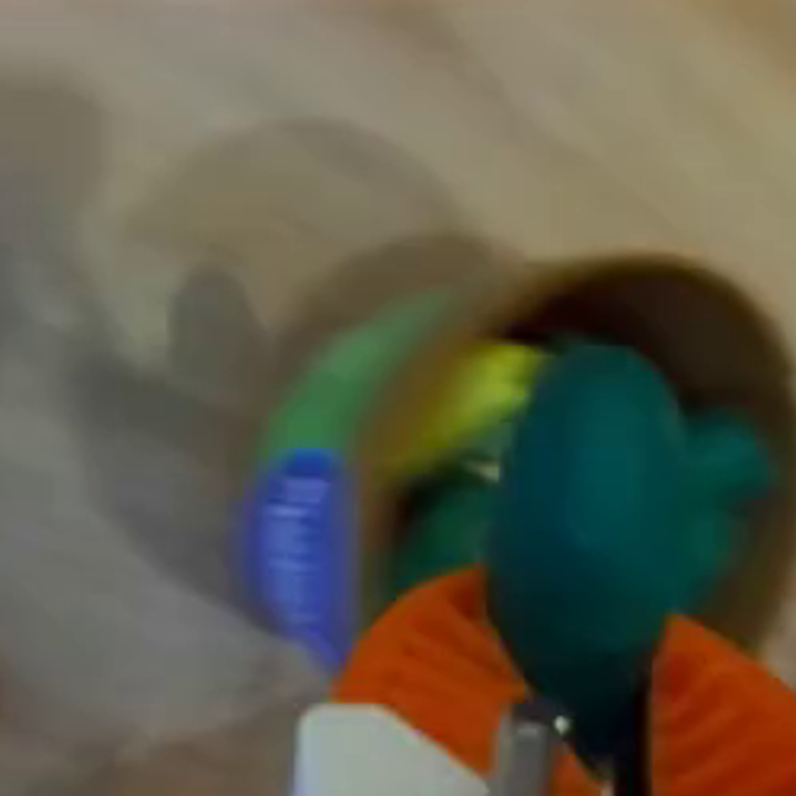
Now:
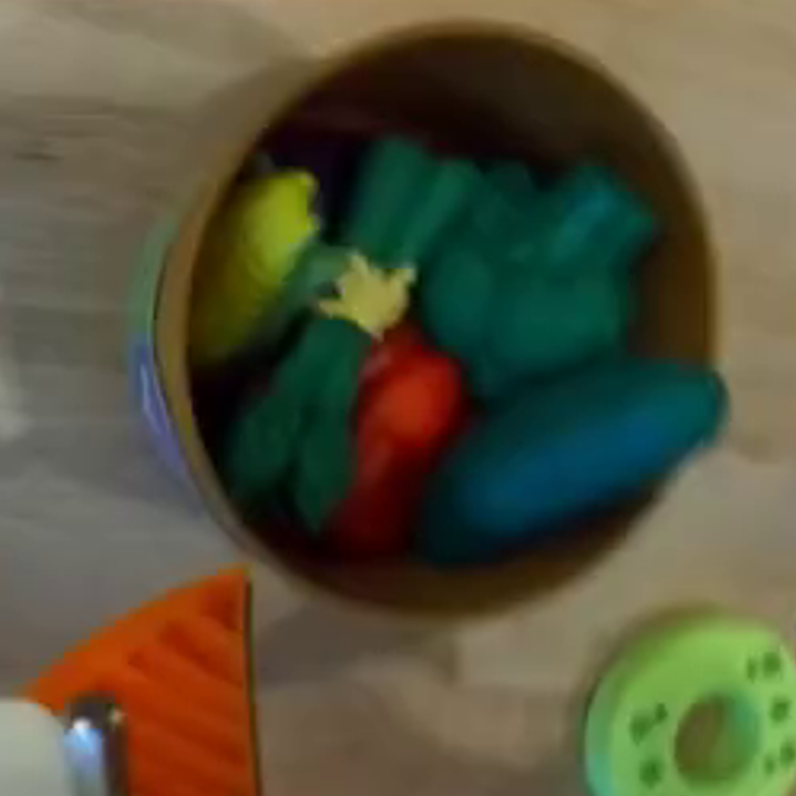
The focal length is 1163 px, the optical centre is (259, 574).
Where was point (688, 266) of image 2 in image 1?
[791, 521]
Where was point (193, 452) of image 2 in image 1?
[377, 575]
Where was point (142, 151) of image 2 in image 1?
[315, 271]
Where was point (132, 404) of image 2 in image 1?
[237, 498]
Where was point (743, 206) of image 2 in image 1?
hidden
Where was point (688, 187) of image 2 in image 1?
out of view
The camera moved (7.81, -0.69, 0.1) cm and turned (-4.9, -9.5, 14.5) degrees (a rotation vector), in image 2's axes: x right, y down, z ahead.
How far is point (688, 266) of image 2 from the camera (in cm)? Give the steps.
In image 1: (791, 521)
Lens distortion: small
Corrected for the turn = (791, 521) rotated by (4.9, 9.5, -14.5) degrees = (1005, 239)
Disparity in x = 1005 - 688 = 317 px
Pixels from centre = 1005 - 259 = 746 px
Depth = (focal length × move right - pixels from centre × move ahead) / disparity = (1163 × 7.81 - 746 × 0.1) / 317 = (9083.03 - 74.6) / 317 = 9008.43 / 317 = 28.4 cm
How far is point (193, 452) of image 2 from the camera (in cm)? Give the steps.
In image 1: (377, 575)
Lens distortion: small
Corrected for the turn = (377, 575) rotated by (4.9, 9.5, -14.5) degrees = (560, 419)
Disparity in x = 560 - 193 = 367 px
Pixels from centre = 560 - 259 = 301 px
Depth = (focal length × move right - pixels from centre × move ahead) / disparity = (1163 × 7.81 - 301 × 0.1) / 367 = (9083.03 - 30.1) / 367 = 9052.93 / 367 = 24.7 cm
